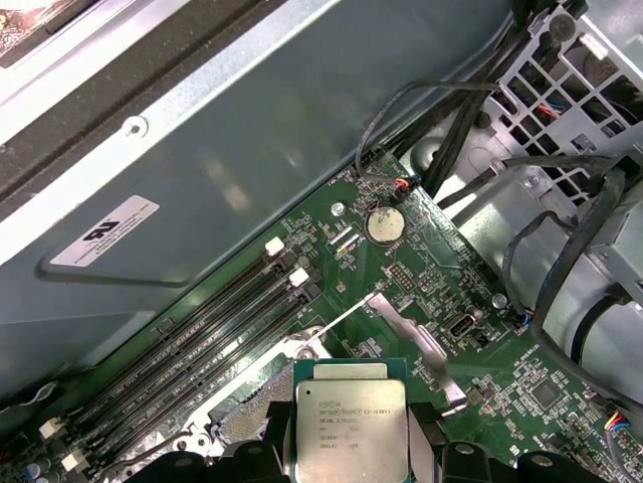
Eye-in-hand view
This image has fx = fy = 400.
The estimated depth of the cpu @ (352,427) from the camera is 5.9 inches.
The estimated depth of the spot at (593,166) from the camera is 7.4 inches.
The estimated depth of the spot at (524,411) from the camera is 8.2 inches.
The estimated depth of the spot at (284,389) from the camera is 8.3 inches.
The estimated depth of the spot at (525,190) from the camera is 9.2 inches.
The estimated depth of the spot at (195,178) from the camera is 4.8 inches.
